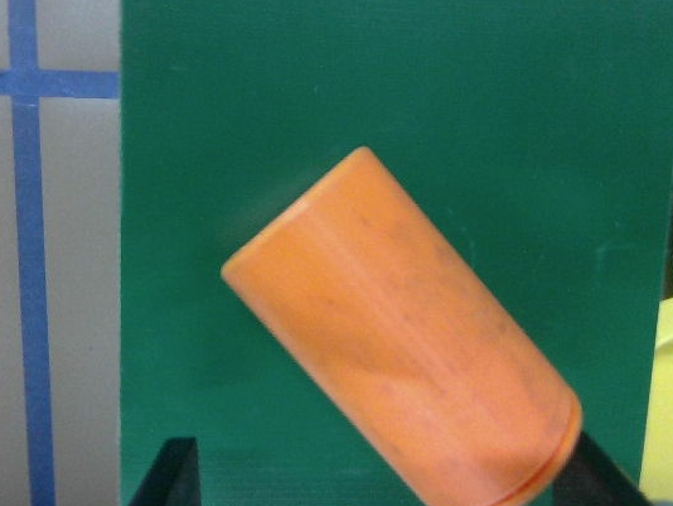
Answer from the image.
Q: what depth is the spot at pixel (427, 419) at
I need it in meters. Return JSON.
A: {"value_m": 0.133}
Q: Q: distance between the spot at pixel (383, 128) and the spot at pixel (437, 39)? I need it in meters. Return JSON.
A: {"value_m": 0.027}
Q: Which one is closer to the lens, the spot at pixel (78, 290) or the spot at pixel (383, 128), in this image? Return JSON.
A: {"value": "spot at pixel (383, 128)"}
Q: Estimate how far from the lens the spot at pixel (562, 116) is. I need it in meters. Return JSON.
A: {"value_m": 0.156}
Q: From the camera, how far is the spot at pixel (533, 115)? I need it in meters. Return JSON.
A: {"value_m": 0.155}
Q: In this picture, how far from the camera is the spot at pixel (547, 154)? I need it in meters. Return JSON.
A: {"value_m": 0.157}
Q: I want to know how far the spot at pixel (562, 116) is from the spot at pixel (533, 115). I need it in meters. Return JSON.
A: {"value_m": 0.008}
